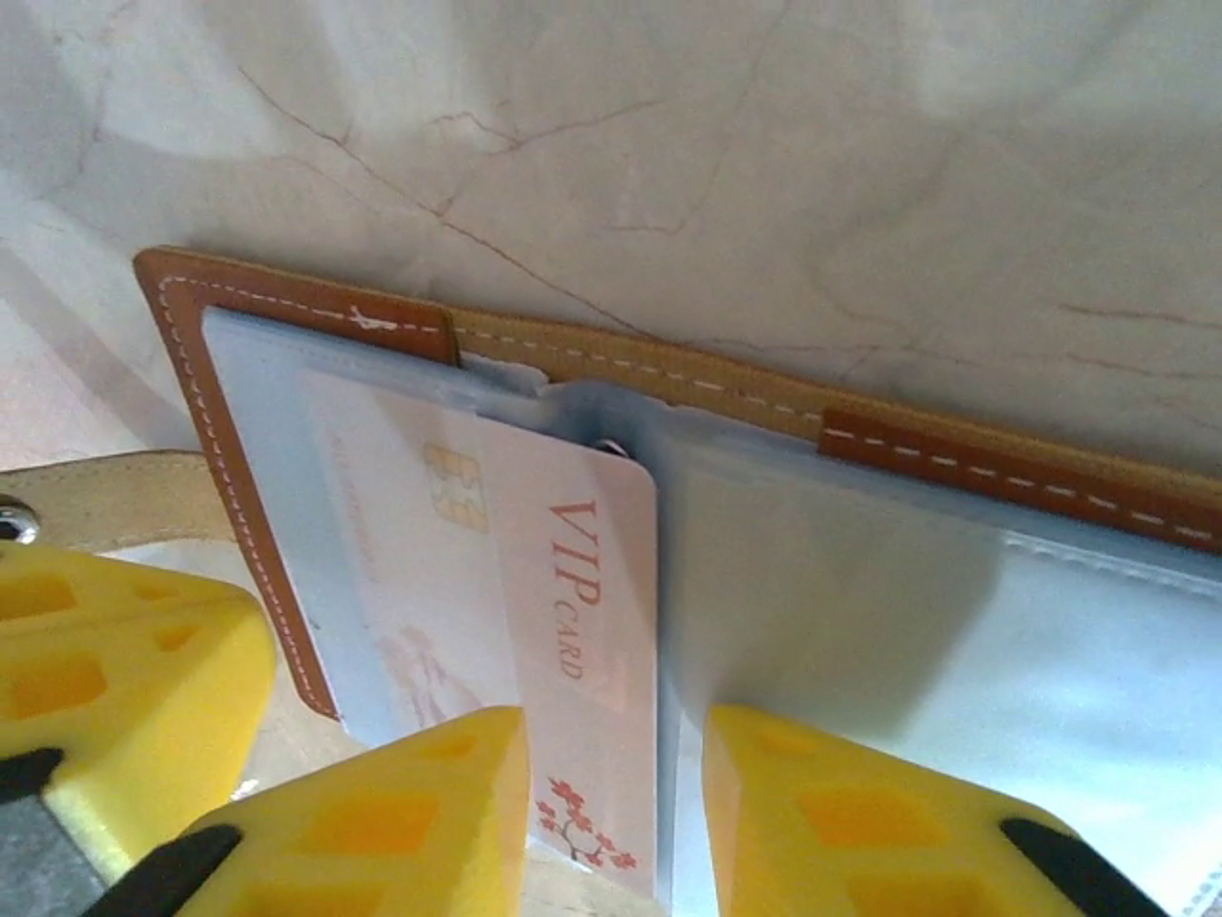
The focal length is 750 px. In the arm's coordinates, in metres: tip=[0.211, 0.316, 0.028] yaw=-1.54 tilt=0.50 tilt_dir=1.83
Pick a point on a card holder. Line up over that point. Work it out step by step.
Card holder: pixel (978, 639)
Where the gripper would land: (639, 702)
Error right in the picture ≈ 0.035 m
Error up in the picture ≈ 0.026 m
Picture right, in the arm's axes = (cos(yaw), sin(yaw)) = (cos(-1.54), sin(-1.54)) = (0.031, -1.000)
Picture up, in the arm's axes = (-sin(yaw), cos(yaw)) = (1.000, 0.031)
Move = error right × picture right + error up × picture up = 0.035 × (0.031, -1.000) + 0.026 × (1.000, 0.031) = (0.027, -0.034) m
New position = tip + move = (0.211, 0.316) + (0.027, -0.034) = (0.238, 0.282) m
Distance to move = √(0.027² + (-0.034)²) = 0.043 m
Lined up before moving (within 0.02 m)? 0.043 ≥ 0.02, so no
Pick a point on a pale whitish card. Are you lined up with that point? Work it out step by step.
Pale whitish card: pixel (503, 543)
Where the gripper would land: (639, 702)
Error right in the picture ≈ -0.019 m
Error up in the picture ≈ 0.020 m
Picture right, in the arm's axes = (cos(yaw), sin(yaw)) = (cos(-1.54), sin(-1.54)) = (0.031, -1.000)
Picture up, in the arm's axes = (-sin(yaw), cos(yaw)) = (1.000, 0.031)
Move = error right × picture right + error up × picture up = -0.019 × (0.031, -1.000) + 0.020 × (1.000, 0.031) = (0.019, 0.020) m
New position = tip + move = (0.211, 0.316) + (0.019, 0.020) = (0.230, 0.336) m
Distance to move = √(0.019² + 0.020²) = 0.028 m
Lined up (within 0.02 m)? 0.028 ≥ 0.02, so no
